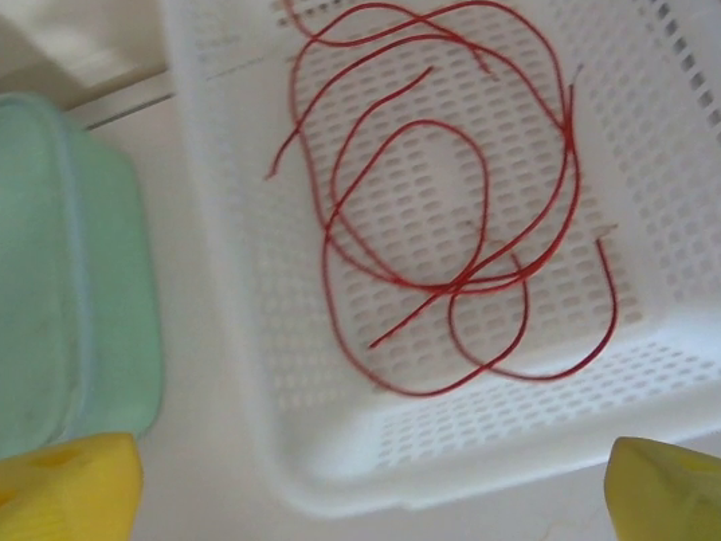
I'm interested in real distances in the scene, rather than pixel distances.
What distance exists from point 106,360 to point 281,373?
0.11 metres

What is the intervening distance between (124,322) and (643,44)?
33.9cm

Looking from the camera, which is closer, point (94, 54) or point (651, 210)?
point (651, 210)

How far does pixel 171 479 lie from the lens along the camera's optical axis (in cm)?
34.5

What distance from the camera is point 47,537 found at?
0.07 metres

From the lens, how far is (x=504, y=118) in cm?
35.2

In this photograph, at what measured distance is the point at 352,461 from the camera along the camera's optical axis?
0.822ft

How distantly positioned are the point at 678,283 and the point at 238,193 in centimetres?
25.1

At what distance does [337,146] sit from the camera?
0.37 metres

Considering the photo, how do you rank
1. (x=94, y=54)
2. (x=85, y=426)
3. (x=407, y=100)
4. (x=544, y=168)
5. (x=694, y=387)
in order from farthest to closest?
(x=94, y=54) > (x=407, y=100) > (x=544, y=168) > (x=85, y=426) > (x=694, y=387)

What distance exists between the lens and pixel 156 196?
1.283 ft

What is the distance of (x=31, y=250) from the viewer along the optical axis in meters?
0.29

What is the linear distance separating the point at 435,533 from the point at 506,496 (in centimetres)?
4.8

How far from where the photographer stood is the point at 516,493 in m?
0.31

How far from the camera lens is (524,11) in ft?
1.20

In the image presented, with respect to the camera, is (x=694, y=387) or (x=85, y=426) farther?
(x=85, y=426)

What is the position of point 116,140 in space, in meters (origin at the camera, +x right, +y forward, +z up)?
(-0.189, 0.408, 0.100)

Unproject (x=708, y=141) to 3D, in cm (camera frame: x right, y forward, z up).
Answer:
(17.1, 25.6, 6.3)

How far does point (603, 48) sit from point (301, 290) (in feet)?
0.76

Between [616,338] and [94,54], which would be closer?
[616,338]

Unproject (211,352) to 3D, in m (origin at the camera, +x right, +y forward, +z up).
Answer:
(-0.101, 0.358, -0.056)

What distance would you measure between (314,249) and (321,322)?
5.2 centimetres

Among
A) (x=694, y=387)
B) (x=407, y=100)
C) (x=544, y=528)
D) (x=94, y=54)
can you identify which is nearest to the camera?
(x=694, y=387)
